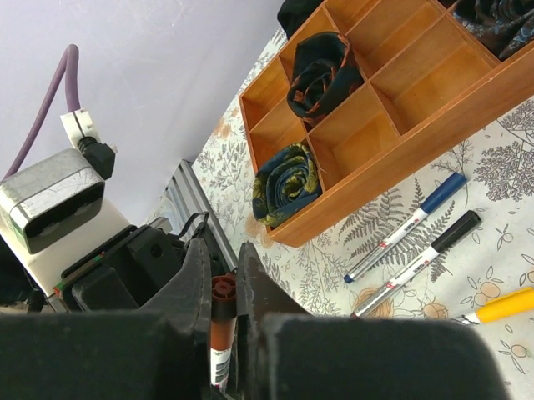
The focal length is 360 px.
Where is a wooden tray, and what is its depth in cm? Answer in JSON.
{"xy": [438, 89], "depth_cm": 34.5}
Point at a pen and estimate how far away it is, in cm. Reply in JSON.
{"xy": [455, 181], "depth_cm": 30.2}
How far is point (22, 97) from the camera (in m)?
0.609
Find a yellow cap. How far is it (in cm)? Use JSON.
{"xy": [519, 302], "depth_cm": 24.4}
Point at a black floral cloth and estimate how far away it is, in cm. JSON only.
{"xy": [313, 79], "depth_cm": 42.3}
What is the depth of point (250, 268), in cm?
10.7
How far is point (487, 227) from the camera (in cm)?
28.1
